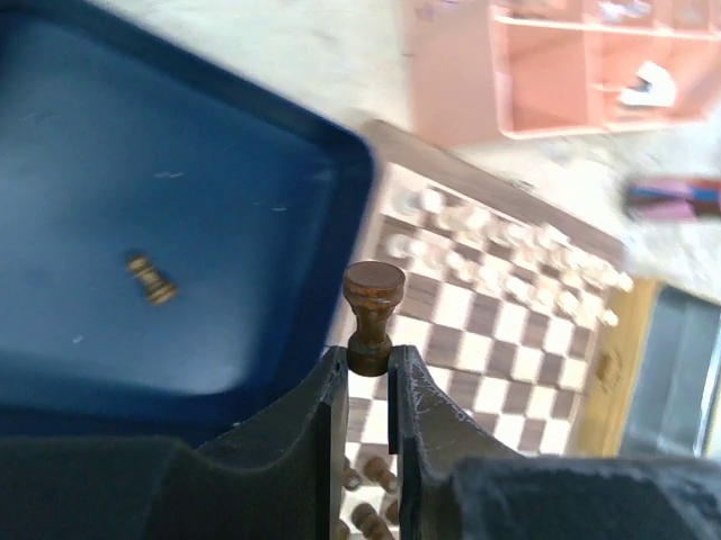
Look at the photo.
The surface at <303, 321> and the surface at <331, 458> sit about 20.5 cm from each other.
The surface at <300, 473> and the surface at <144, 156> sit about 23.5 cm from each other.
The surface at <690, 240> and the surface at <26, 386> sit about 62.4 cm from each other.
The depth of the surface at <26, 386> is 24.7 cm.
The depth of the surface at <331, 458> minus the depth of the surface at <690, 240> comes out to -43.8 cm.
